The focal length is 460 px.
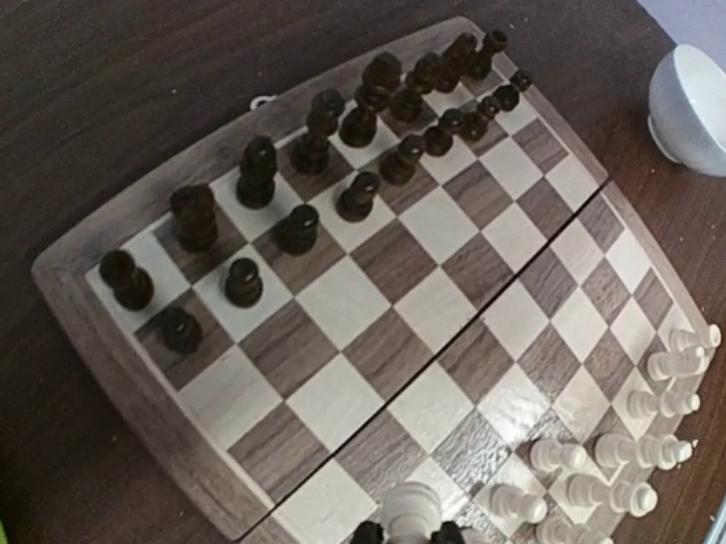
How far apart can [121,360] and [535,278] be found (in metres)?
0.195

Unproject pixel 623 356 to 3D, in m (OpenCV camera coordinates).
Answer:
(0.145, 0.046, 0.226)

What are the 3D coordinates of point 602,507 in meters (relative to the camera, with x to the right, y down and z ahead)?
(0.125, 0.123, 0.198)

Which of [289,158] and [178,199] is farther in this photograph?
[289,158]

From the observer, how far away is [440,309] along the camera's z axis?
20.5cm

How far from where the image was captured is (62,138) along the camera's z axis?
206 millimetres

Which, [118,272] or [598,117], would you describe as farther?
[598,117]

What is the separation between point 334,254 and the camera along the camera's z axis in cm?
20.0

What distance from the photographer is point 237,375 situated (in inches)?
6.87

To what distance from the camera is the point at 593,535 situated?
0.510ft

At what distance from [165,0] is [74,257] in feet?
0.599

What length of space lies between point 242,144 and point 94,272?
0.086 m

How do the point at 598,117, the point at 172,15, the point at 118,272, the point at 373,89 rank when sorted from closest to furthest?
the point at 118,272 → the point at 373,89 → the point at 172,15 → the point at 598,117

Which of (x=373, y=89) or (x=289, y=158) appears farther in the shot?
(x=289, y=158)

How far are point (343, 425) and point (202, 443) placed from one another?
0.057 metres

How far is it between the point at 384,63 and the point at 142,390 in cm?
15.9

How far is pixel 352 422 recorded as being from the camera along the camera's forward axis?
18.0 centimetres

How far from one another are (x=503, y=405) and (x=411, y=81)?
15.8 cm

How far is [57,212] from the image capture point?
0.196m

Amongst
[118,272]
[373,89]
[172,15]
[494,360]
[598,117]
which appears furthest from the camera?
[598,117]

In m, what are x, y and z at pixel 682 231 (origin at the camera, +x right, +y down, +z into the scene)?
(0.255, -0.037, 0.309)

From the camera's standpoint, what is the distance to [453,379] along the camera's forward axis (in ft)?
0.644

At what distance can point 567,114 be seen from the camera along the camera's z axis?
0.305 metres
